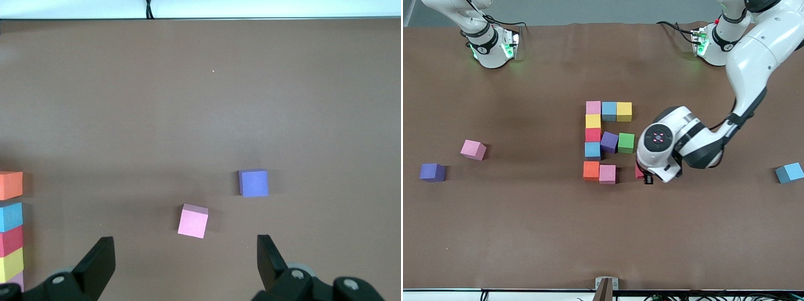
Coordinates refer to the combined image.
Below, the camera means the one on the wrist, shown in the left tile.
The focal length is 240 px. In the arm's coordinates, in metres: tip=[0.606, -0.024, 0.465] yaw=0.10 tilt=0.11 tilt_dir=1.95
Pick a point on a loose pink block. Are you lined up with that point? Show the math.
Loose pink block: pixel (193, 221)
Going straight down, the gripper lands at: (201, 171)
Error right in the picture ≈ -0.020 m
Error up in the picture ≈ -0.114 m
Picture right, in the arm's axes = (cos(yaw), sin(yaw)) = (cos(0.10), sin(0.10)) = (0.995, 0.100)
Picture up, in the arm's axes = (-sin(yaw), cos(yaw)) = (-0.100, 0.995)
Move = error right × picture right + error up × picture up = -0.020 × (0.995, 0.100) + (-0.114) × (-0.100, 0.995) = (-0.009, -0.115) m
Goal = tip + move = (0.606, -0.024) + (-0.009, -0.115) = (0.597, -0.139) m
Length of the move = √((-0.009)² + (-0.115)²) = 0.115 m
Lined up (within 0.02 m)? 0.115 ≥ 0.02, so no
